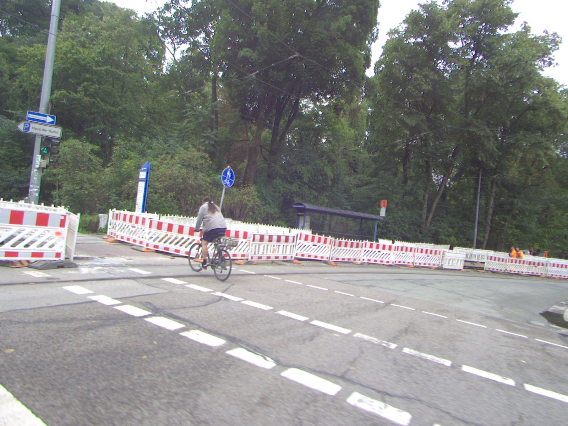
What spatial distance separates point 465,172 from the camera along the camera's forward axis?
3298 cm

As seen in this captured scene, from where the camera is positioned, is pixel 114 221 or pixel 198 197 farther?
pixel 198 197

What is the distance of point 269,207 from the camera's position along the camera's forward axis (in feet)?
69.7

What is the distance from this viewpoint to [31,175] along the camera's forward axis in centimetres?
2266

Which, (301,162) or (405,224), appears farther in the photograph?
(405,224)

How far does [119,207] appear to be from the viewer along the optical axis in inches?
636

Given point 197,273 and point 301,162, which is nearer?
point 197,273

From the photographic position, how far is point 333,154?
120ft

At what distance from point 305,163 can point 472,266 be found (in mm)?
14325

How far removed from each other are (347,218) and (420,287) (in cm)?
1697

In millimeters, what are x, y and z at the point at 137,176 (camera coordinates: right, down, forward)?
(-7191, -1731, 17437)

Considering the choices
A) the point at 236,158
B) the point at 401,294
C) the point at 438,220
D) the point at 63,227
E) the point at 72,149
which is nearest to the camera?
the point at 63,227

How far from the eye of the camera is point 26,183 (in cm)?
2229

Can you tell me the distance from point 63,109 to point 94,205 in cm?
1058

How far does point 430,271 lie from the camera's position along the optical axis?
17.5 metres

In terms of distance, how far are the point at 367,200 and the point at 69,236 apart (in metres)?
25.7

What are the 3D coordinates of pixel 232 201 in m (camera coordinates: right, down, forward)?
(-3.00, -0.62, 20.56)

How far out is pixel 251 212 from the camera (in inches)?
803

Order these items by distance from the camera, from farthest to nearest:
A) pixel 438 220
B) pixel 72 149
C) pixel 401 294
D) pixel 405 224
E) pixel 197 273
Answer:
pixel 438 220, pixel 405 224, pixel 72 149, pixel 401 294, pixel 197 273

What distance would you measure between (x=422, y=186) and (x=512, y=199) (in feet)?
30.3

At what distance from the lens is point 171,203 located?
16769 millimetres

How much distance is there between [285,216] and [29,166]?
18.6m

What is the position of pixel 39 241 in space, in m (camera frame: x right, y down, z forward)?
(-6.69, 0.76, 9.74)
